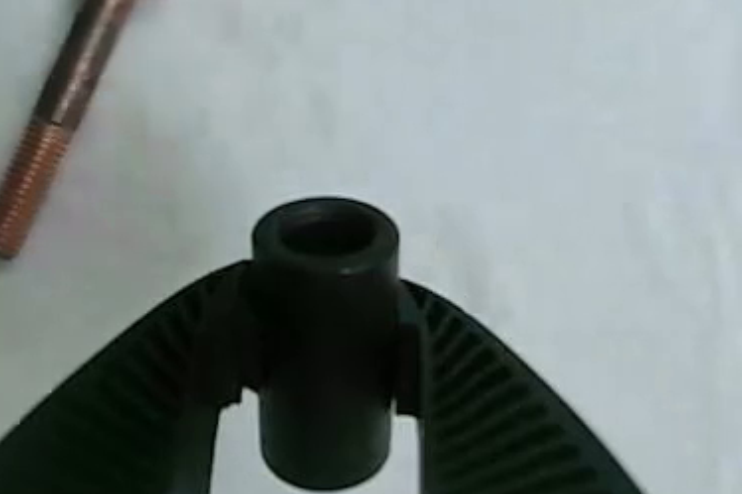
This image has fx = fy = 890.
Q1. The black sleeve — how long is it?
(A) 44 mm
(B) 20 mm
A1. (A) 44 mm

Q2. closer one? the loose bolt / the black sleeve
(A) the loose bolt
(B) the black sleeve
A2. (B) the black sleeve

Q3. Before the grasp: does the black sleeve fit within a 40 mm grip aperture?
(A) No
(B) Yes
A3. (B) Yes

